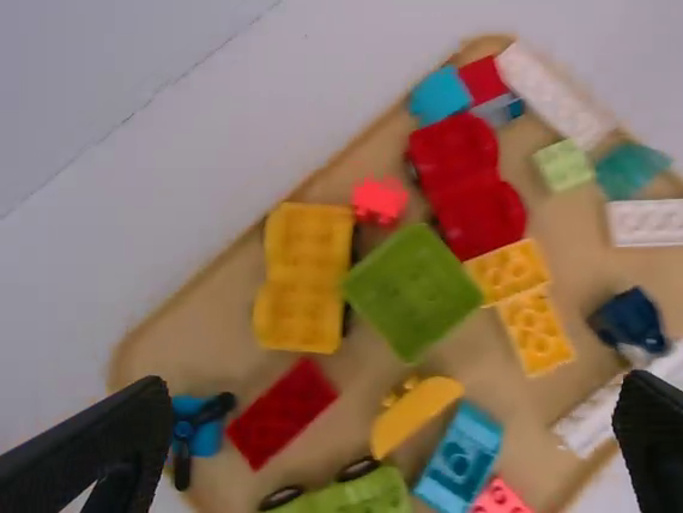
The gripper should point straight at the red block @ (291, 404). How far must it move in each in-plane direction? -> 6.3 cm to the left / 14.9 cm down
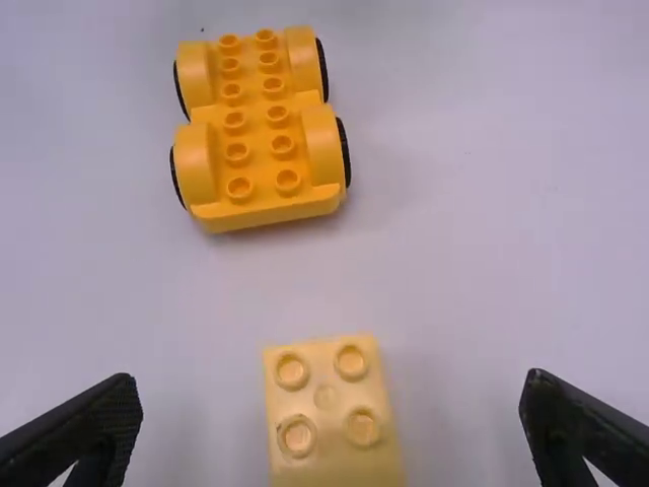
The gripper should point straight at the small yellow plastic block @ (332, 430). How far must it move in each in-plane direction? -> 0.1 cm to the right / 0.9 cm down
